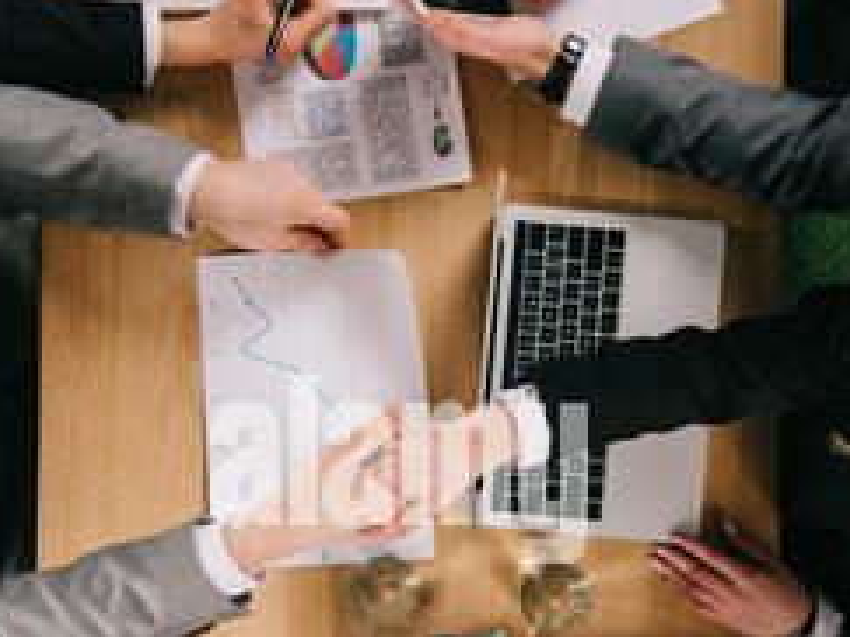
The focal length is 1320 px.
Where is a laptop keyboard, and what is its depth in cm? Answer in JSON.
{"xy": [557, 330], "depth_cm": 122.5}
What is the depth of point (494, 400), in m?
1.201
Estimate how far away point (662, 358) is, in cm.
119.4
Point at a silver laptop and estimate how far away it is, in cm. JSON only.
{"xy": [575, 320], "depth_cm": 122.3}
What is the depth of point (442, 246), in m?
1.232
